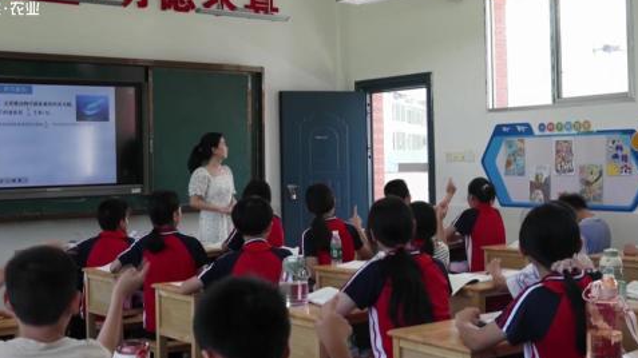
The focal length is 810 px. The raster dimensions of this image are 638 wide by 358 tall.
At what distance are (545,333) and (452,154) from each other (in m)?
4.52

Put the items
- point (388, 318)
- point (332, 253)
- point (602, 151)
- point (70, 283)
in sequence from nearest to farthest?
point (70, 283) < point (388, 318) < point (332, 253) < point (602, 151)

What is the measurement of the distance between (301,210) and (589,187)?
2548 millimetres

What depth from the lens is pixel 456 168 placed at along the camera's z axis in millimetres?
6568

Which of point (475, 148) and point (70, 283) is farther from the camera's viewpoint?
point (475, 148)

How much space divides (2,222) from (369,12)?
3.63m

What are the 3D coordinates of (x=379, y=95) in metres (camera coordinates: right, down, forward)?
(0.56, -0.78, 7.47)

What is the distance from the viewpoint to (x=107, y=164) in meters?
6.12

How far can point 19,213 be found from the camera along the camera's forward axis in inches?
226

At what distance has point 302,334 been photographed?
9.52 feet

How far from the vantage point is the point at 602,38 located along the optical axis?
18.5ft

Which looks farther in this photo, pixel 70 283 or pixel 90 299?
pixel 90 299

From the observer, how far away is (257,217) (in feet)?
10.8

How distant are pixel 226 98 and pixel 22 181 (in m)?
1.76

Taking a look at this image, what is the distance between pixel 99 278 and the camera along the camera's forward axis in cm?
423

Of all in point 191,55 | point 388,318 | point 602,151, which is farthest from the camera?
point 191,55

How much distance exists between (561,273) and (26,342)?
136 cm

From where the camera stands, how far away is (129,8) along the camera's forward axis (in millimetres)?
6270

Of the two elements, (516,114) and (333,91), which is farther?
(333,91)

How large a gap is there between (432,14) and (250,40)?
1574mm

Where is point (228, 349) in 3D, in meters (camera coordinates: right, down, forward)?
(-0.14, 0.27, 1.29)

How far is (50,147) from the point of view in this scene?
5.86 meters

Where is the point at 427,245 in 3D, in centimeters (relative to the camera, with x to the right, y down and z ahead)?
(47, 29, 353)
